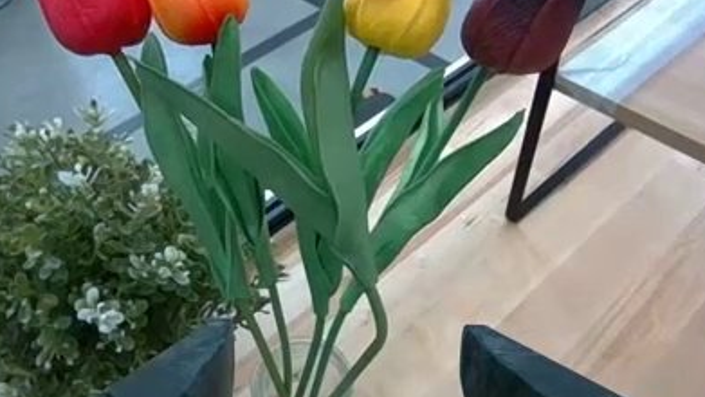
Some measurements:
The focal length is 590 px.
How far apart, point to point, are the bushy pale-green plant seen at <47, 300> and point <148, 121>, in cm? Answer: It's about 10.1 cm.
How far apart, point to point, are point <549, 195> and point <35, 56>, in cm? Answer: It's about 227.0 cm.
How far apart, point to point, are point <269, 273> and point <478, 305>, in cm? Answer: It's about 24.2 cm.
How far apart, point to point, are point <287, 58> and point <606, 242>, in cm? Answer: It's about 178.4 cm.
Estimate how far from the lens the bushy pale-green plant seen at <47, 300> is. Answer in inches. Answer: Close to 9.5 in.
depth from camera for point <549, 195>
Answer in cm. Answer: Looks like 51.3 cm.
